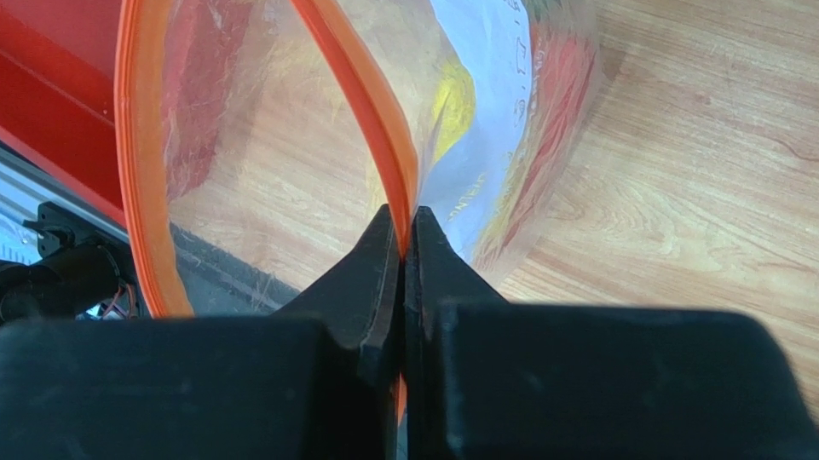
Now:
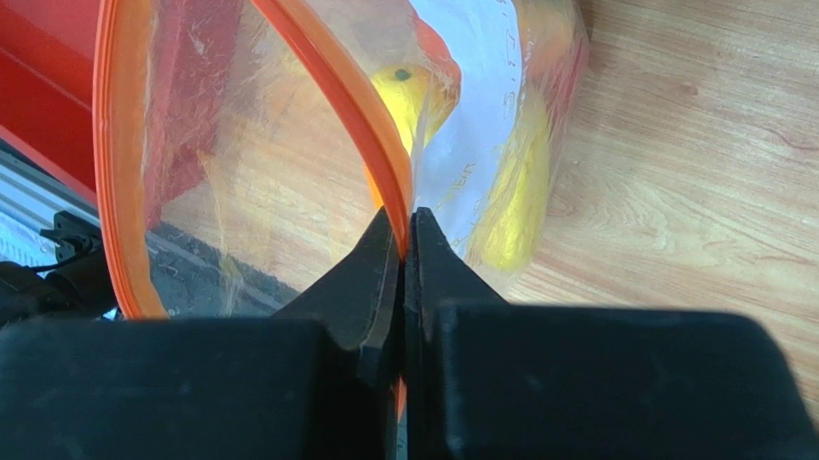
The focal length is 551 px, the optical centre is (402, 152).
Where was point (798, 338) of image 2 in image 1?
[795, 343]
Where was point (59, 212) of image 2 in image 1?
[43, 203]
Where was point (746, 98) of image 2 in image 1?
[757, 109]
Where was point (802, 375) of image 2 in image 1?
[799, 377]
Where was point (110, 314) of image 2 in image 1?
[94, 310]
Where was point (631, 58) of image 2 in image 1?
[647, 66]
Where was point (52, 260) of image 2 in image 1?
[33, 252]
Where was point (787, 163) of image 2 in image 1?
[794, 173]
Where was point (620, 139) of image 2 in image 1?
[631, 145]
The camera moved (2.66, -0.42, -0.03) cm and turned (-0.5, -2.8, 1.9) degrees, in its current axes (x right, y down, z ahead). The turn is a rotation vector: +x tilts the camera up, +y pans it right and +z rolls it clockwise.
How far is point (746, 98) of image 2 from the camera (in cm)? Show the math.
In image 1: (757, 109)
Lens distortion: small
With the camera's turn undone = (757, 109) rotated by (0.5, 2.8, -1.9) degrees = (795, 90)
Disparity in x = 795 − 746 = 49 px
Pixels from centre = 795 − 402 = 393 px
Depth = (focal length × move right − pixels from centre × move ahead) / disparity = (551 × 2.66 − 393 × (-0.03)) / 49 = (1465.66 − (-11.79)) / 49 = 1477.45 / 49 = 30.2 cm
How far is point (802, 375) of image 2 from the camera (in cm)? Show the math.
In image 1: (799, 377)
Lens distortion: small
With the camera's turn undone = (799, 377) rotated by (0.5, 2.8, -1.9) degrees = (847, 366)
Disparity in x = 847 − 802 = 45 px
Pixels from centre = 847 − 402 = 445 px
Depth = (focal length × move right − pixels from centre × move ahead) / disparity = (551 × 2.66 − 445 × (-0.03)) / 45 = (1465.66 − (-13.35)) / 45 = 1479.01 / 45 = 32.9 cm
